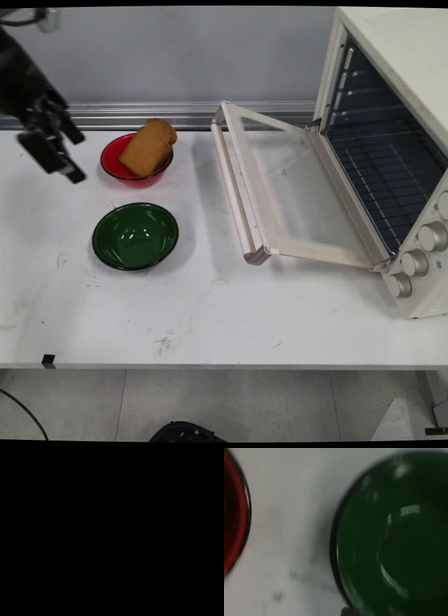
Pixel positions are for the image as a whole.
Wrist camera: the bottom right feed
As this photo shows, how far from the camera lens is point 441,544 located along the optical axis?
0.425 m

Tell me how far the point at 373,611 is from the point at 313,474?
0.468ft

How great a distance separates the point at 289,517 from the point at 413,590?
0.132m

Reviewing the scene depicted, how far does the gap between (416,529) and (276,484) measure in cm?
13.6

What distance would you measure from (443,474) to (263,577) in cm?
18.7

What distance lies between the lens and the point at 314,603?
43.4cm

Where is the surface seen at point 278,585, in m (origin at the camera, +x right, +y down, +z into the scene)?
(-0.052, 0.049, 0.436)

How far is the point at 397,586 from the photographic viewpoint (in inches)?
16.54

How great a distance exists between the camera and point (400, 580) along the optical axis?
0.422 m

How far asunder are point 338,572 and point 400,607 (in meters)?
0.071

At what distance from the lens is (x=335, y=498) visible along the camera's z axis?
0.440 metres

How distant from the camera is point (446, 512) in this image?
423mm

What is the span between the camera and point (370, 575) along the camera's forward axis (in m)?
0.413

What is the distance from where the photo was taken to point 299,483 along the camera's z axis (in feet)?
1.450

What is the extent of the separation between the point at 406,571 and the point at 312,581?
87 mm

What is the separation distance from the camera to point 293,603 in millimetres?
435

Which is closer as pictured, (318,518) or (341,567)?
(341,567)

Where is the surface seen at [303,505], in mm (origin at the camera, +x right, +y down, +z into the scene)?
(-30, -25, 441)

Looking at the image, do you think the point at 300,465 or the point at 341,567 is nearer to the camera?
the point at 341,567

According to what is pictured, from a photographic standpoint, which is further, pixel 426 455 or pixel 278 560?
pixel 278 560

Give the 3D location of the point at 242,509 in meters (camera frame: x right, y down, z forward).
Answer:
(-0.076, -0.019, 0.396)
